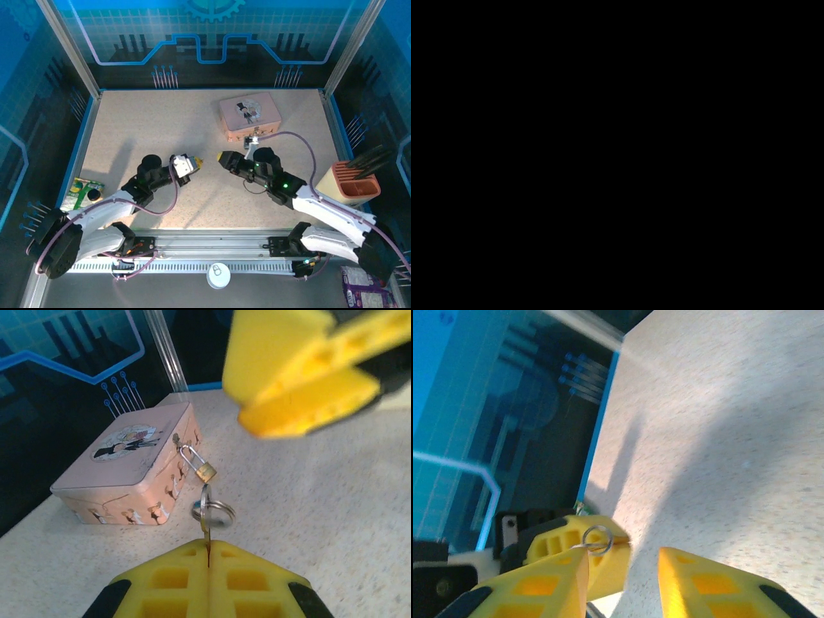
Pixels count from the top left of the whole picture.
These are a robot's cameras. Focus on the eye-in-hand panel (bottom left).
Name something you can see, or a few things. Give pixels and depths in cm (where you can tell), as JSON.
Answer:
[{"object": "small brass padlock", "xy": [205, 470], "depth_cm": 41.9}, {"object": "pink tin", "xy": [127, 466], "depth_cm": 37.0}, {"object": "key", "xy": [207, 514]}]

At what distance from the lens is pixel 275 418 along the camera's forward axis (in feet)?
0.385

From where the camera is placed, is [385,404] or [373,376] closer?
[373,376]

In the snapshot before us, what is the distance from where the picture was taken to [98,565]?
35.0cm

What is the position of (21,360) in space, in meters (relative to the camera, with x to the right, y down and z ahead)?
(-0.371, -0.208, 0.499)

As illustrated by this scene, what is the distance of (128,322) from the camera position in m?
0.701

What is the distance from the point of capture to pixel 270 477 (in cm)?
38.8

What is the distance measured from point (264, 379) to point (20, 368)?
0.596 m

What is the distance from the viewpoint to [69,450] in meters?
0.592

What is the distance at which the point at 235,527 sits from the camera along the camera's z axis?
1.092ft

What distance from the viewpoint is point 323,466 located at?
14.70 inches

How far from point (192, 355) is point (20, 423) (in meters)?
0.516

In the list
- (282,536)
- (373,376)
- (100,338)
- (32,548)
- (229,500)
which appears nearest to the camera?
(373,376)

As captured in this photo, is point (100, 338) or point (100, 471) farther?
point (100, 338)

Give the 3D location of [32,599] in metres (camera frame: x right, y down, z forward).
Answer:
(-0.234, 0.185, 0.336)

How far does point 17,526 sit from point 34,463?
132 mm

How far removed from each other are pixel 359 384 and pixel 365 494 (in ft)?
0.829

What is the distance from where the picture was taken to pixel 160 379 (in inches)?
32.46
